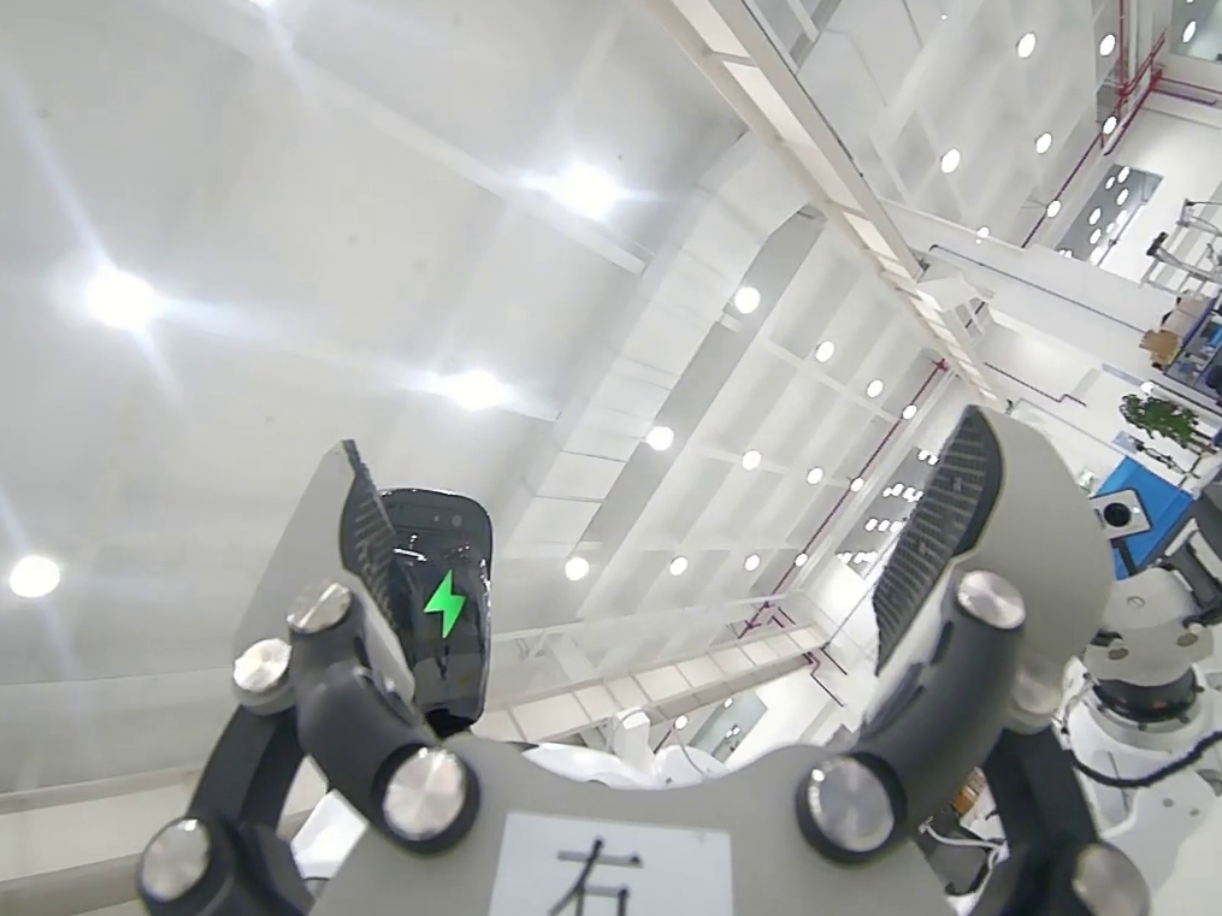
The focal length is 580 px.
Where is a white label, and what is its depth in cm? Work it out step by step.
Position in the image: (584, 892)
Endpoints: (495, 883), (732, 906)
Size in pixels = sqrt((732 - 495)**2 + (906 - 883)**2) = 238 px
Physical size ~ 2.2 cm
Distance = focal length * physical size / size in pixels = 580 * 2.2 / 238 = 5.4 cm
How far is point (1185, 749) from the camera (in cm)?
35.7
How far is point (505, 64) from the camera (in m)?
3.224
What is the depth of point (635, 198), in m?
4.065
